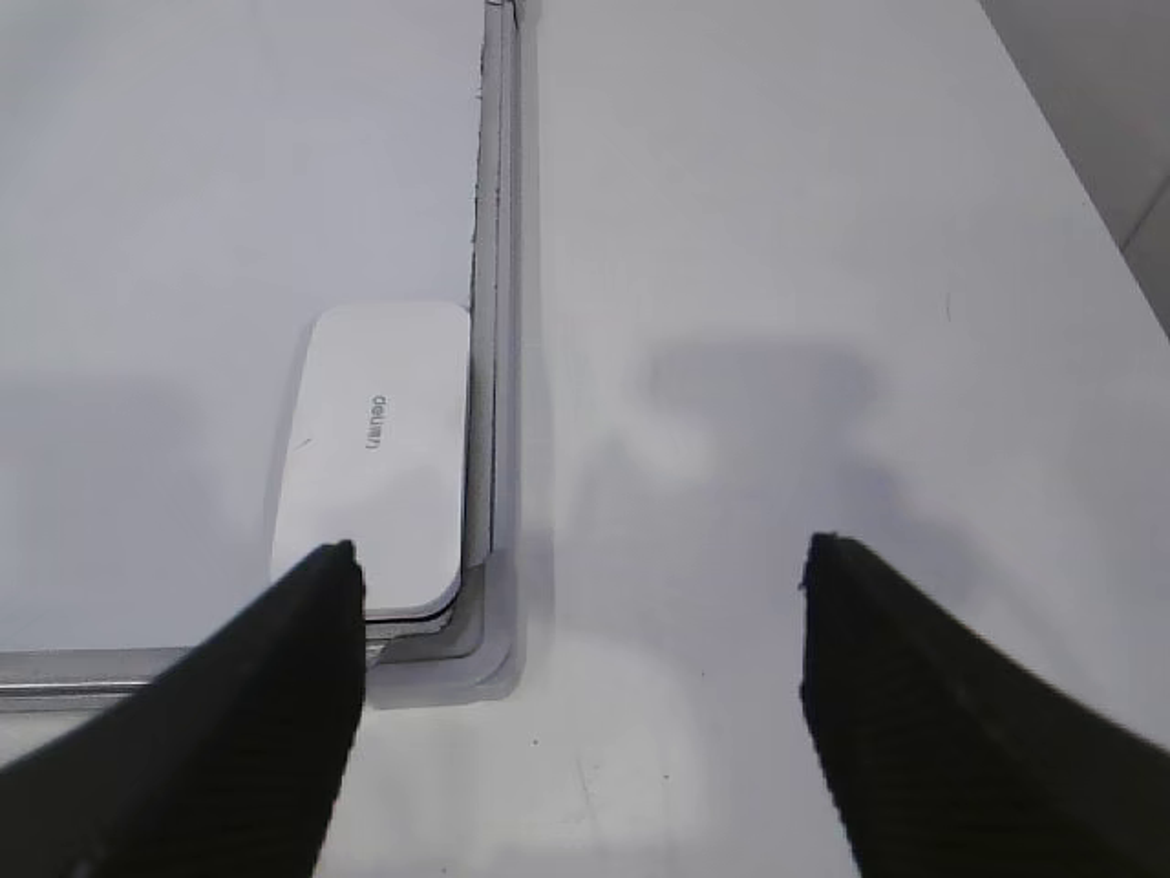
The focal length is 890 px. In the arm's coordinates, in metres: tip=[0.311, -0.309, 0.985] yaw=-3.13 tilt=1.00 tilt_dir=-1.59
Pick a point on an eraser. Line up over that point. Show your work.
Eraser: at (373, 447)
Where the gripper would land: (544, 819)
Gap right in the picture ≈ -0.061 m
Gap up in the picture ≈ 0.114 m
Picture right, in the arm's axes = (cos(yaw), sin(yaw)) = (cos(-3.13), sin(-3.13)) = (-1.000, -0.012)
Picture up, in the arm's axes = (-sin(yaw), cos(yaw)) = (0.012, -1.000)
Move = gap right * picture right + gap up * picture up = -0.061 * (-1.000, -0.012) + 0.114 * (0.012, -1.000) = (0.062, -0.113) m
Target = tip + move = (0.311, -0.309) + (0.062, -0.113) = (0.373, -0.422) m
Length of the move = sqrt(0.062^2 + (-0.113)^2) = 0.129 m
Lined up already (within 0.02 m)? 0.129 >= 0.02, so no
